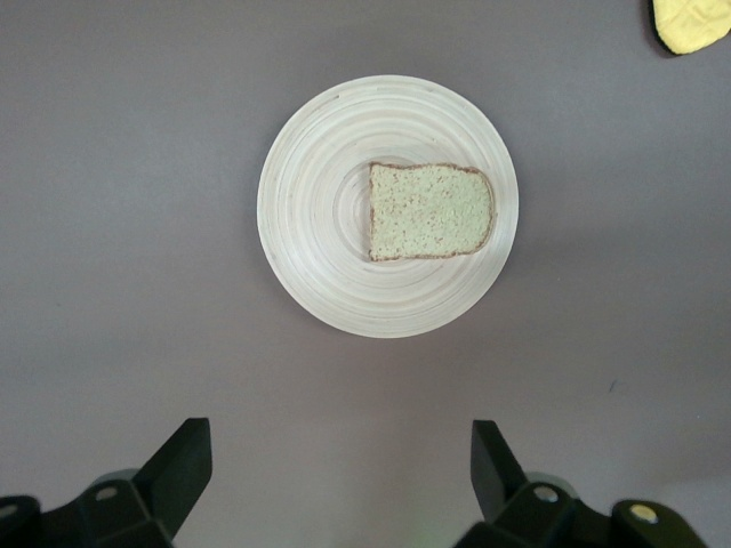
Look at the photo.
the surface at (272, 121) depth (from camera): 0.525 m
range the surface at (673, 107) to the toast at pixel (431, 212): 0.321 m
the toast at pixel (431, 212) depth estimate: 0.519 m
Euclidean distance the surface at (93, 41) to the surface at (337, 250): 0.363 m
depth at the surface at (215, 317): 0.575 m
